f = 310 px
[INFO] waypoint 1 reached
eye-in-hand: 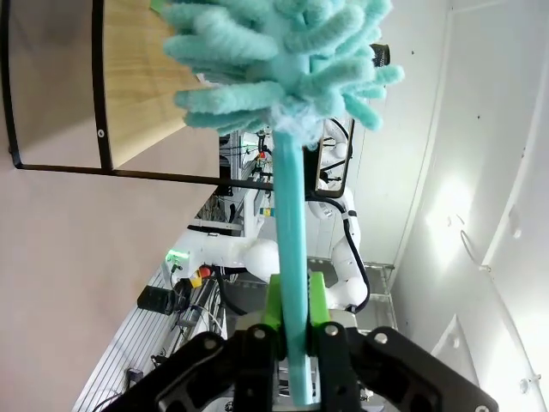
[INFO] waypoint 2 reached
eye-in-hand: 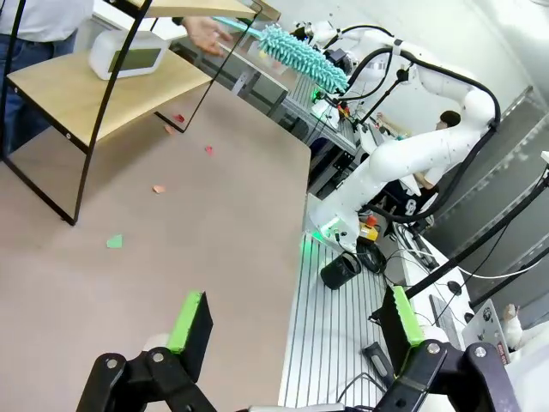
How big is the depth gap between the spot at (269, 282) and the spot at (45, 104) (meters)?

0.28

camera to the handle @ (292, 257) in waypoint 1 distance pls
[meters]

0.11

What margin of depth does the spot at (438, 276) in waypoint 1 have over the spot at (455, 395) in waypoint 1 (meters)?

2.95

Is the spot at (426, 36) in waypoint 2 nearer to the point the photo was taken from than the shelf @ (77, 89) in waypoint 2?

No.

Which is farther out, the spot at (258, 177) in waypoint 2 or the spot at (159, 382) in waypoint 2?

spot at (258, 177) in waypoint 2

